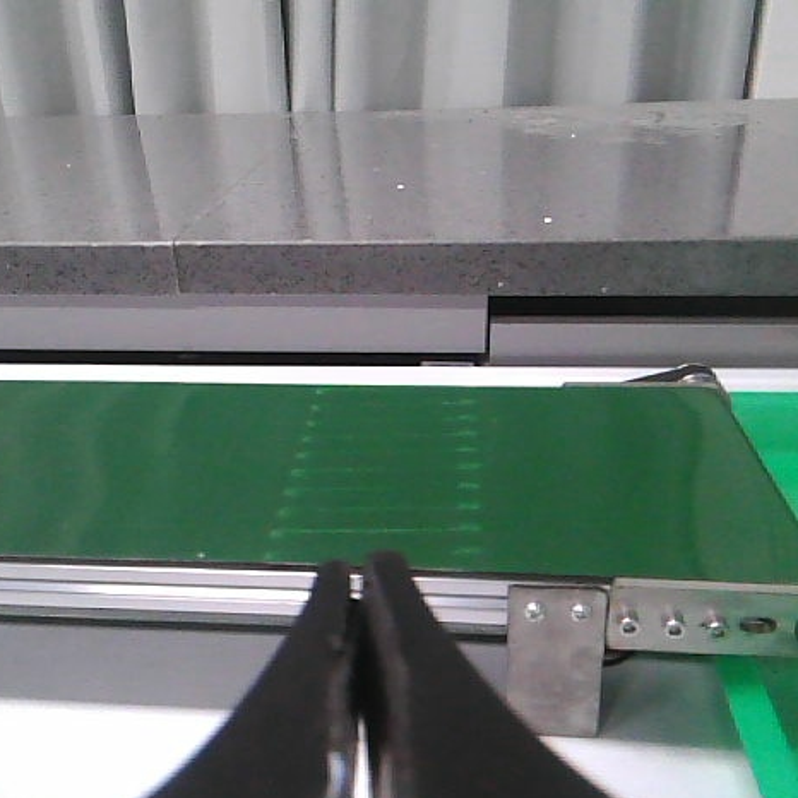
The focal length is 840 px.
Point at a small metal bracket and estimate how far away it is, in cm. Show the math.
Position in the image: (555, 620)
Opposite edges: (509, 661), (601, 661)
Span in pixels = 601 - 509 = 92 px
Real span ≈ 3.2 cm
Distance from the camera = focal length · real span / span in pixels = 840 · 3.2 / 92 = 29.2 cm
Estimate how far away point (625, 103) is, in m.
1.01
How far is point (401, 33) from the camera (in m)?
0.99
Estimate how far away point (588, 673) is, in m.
0.30
